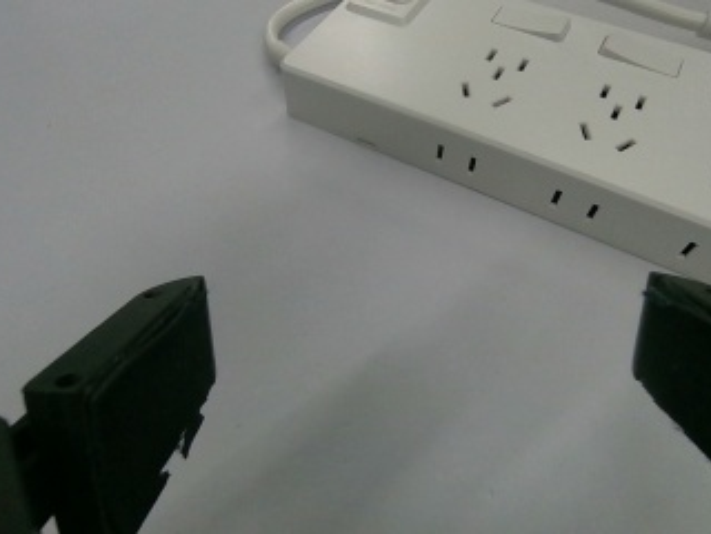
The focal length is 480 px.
Judging by eye, the spot at pixel (487, 210) is 0.17 m from the camera.
The depth at the spot at pixel (43, 154) is 0.20 m.
From the lens, the spot at pixel (323, 383) is about 0.15 m away.
The spot at pixel (338, 463) sits 0.13 m from the camera.
The range from the camera to the spot at pixel (218, 103) is 0.21 m.
